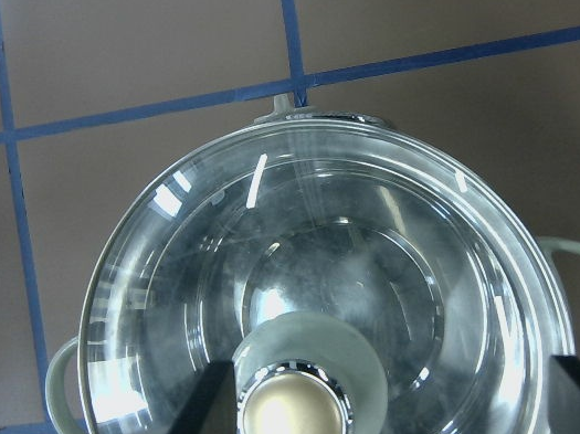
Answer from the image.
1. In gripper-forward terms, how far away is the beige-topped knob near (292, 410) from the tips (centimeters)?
2.6 cm
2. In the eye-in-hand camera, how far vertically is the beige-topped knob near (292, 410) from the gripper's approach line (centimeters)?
Down 2.8 cm
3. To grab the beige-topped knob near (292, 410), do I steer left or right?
Left
